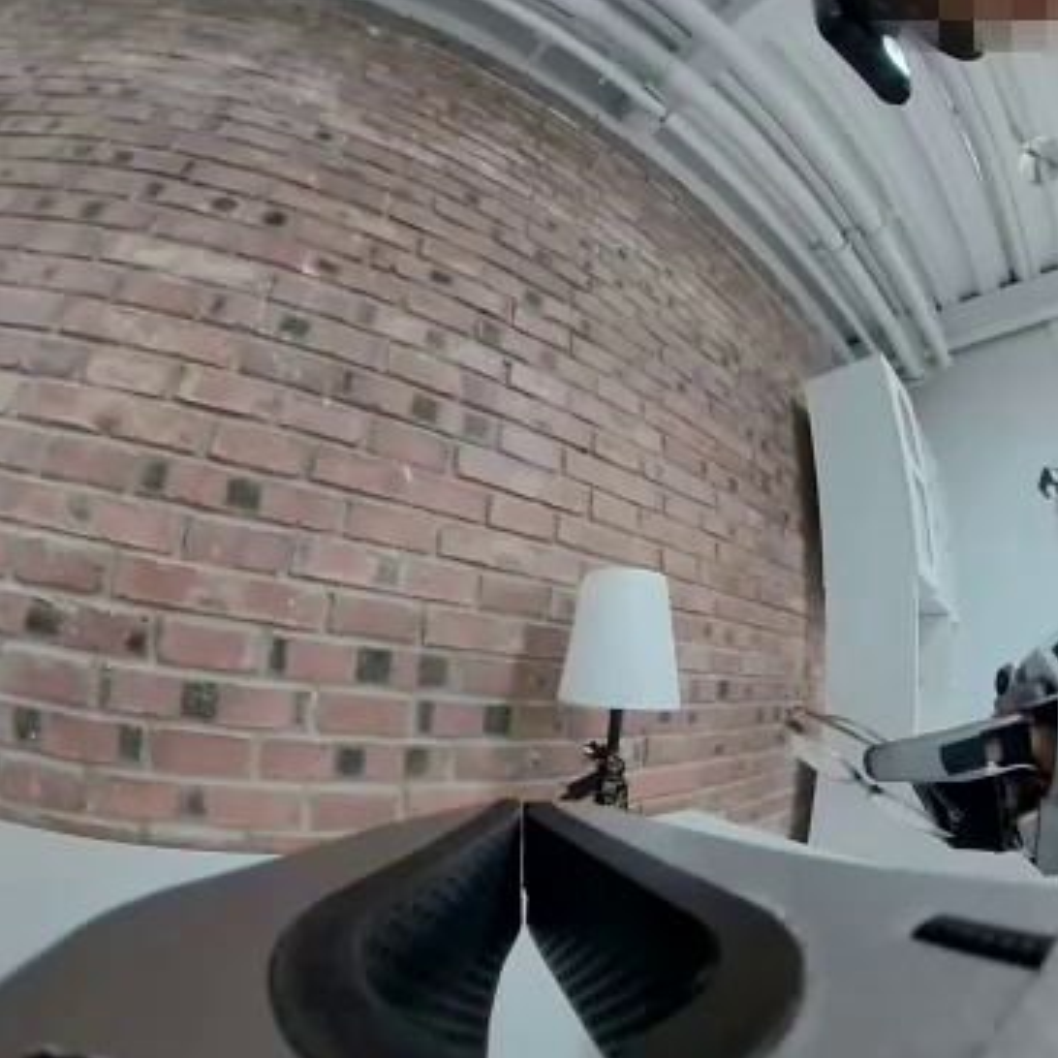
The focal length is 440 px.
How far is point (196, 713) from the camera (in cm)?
40.5
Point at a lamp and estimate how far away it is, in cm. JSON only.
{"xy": [617, 664], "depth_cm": 49.9}
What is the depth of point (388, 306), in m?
0.550
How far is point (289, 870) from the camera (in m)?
0.066
